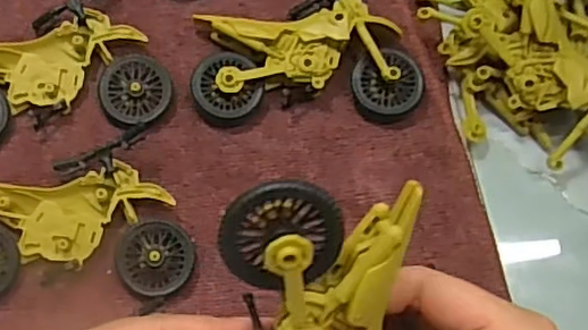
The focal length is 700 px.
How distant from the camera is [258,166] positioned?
0.359m

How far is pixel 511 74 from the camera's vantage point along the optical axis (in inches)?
14.79

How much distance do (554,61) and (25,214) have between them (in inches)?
10.66

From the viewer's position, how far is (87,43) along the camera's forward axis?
1.161ft

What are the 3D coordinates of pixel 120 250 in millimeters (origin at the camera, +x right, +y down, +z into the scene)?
(-83, 41, 327)

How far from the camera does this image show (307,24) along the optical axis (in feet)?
1.213

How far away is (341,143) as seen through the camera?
373 mm

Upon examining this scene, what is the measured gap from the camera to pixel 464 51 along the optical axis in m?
0.383

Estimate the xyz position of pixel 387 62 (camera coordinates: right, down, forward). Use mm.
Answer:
(45, -51, 371)

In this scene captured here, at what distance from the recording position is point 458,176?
0.377 m

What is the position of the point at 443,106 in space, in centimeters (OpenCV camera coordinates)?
(7.7, -3.1, 39.1)

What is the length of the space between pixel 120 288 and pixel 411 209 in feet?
0.546

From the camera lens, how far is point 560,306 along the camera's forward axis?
0.373 meters

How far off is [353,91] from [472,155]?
0.239ft

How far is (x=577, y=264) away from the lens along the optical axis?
0.377m

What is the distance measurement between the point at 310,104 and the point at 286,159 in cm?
3.2

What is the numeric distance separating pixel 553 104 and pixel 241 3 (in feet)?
0.553
